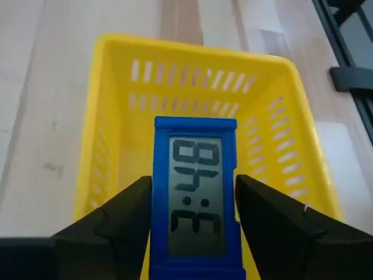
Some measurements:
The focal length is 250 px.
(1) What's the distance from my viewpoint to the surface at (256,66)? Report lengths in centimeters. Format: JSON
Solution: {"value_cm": 15}
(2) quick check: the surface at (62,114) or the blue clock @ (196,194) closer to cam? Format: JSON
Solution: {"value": "blue clock @ (196,194)"}
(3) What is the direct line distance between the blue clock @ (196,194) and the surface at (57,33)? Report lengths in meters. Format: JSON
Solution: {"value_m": 0.18}
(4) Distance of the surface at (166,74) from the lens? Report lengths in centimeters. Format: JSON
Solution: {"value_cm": 14}
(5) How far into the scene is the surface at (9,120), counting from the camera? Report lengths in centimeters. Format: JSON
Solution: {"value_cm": 15}
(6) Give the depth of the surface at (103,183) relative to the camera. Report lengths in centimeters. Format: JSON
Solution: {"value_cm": 12}
